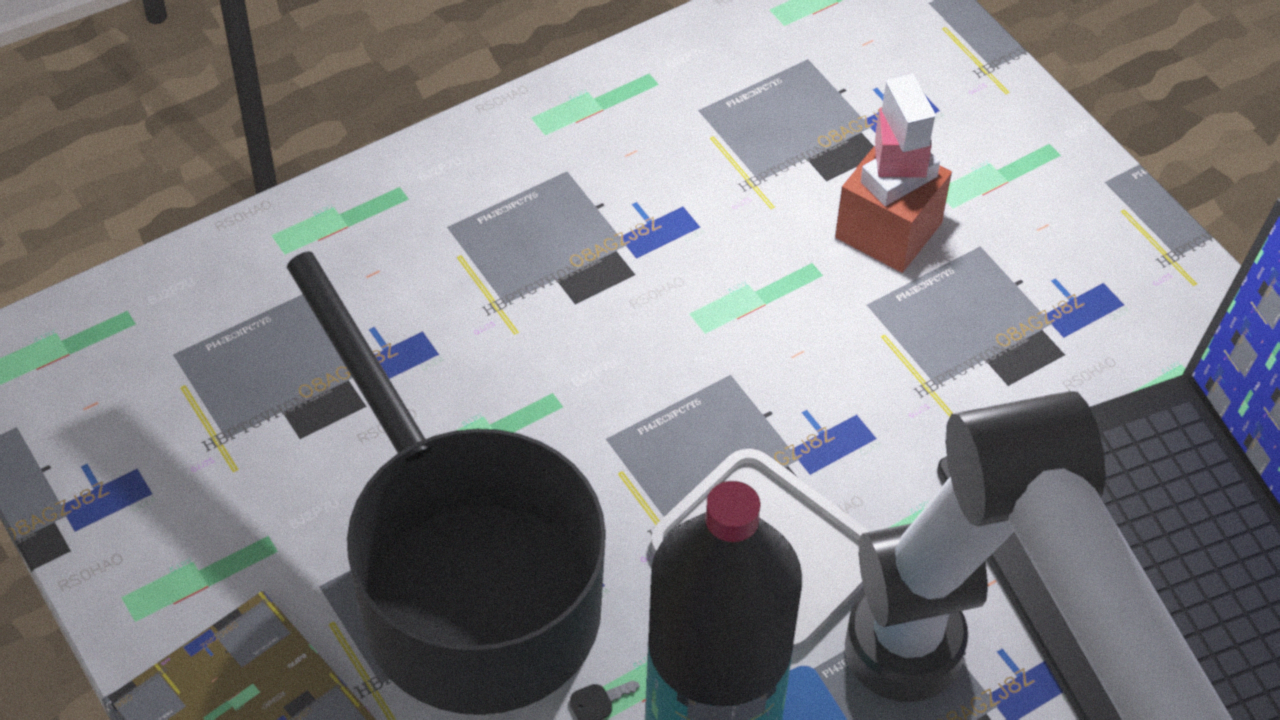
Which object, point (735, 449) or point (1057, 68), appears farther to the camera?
point (1057, 68)

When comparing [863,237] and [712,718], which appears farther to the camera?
[863,237]

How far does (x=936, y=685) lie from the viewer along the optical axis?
1486 millimetres

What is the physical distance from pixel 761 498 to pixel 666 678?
288 millimetres

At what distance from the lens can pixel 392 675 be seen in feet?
4.90

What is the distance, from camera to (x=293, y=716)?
58.06 inches

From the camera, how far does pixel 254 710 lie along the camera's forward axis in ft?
4.84

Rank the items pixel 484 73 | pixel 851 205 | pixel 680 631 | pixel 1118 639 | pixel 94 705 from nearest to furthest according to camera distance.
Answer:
pixel 1118 639, pixel 680 631, pixel 851 205, pixel 94 705, pixel 484 73

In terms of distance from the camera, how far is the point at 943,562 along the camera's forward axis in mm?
1326

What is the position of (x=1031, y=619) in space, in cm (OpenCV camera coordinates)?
(26.8, 17.8, 152.7)

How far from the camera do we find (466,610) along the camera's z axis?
1.53 meters

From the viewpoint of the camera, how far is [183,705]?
1478 mm

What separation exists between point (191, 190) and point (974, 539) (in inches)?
68.79

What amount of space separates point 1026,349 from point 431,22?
4.920ft

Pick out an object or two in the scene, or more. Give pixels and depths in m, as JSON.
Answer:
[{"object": "key", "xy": [598, 700], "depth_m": 1.494}, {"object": "bottle", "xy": [722, 614], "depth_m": 1.253}]

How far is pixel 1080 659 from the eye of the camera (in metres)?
1.51

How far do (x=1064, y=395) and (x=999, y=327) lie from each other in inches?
20.04

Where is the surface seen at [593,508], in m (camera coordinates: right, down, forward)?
(-0.031, 0.099, 1.489)
